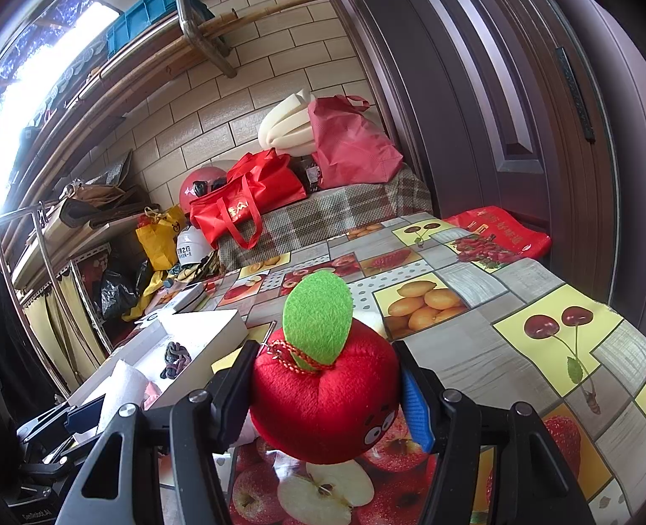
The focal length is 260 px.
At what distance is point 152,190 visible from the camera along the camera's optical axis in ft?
3.605

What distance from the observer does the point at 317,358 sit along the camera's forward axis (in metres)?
0.086

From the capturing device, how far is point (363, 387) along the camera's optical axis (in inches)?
3.12

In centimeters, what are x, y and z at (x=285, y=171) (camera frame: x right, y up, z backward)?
(-12.3, 30.1, -81.5)

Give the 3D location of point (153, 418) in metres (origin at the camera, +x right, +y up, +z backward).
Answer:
(-0.056, -0.050, -0.060)

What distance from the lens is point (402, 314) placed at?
298 millimetres

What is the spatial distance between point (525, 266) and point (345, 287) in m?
0.307

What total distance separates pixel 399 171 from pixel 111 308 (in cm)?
128.1

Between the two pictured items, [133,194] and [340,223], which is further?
[133,194]

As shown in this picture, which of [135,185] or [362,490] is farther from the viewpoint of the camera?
[135,185]

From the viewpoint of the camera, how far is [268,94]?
0.980 meters

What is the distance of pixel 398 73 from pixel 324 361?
0.892m

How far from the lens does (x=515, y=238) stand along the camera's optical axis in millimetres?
533

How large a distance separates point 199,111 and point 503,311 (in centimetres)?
134.4

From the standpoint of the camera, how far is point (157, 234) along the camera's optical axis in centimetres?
91.2

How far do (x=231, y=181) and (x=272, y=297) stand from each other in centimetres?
51.0

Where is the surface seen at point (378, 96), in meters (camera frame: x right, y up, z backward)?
(0.206, 0.631, -0.823)

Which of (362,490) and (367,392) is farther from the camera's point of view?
(362,490)

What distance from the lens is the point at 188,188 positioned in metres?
0.904

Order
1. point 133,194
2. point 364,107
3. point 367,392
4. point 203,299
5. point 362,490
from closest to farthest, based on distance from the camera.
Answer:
point 367,392 → point 362,490 → point 203,299 → point 364,107 → point 133,194

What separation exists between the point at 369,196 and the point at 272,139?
39.8 cm

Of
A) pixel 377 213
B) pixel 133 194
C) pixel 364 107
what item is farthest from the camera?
pixel 133 194

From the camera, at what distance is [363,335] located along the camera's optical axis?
9.4 centimetres
